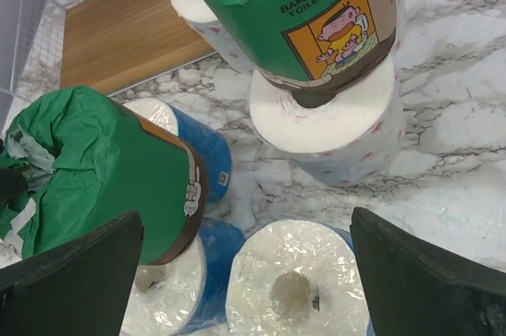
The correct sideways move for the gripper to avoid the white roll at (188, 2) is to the right.
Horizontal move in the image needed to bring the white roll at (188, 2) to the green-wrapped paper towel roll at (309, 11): right.
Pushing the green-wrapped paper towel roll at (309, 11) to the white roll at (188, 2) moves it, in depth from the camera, farther
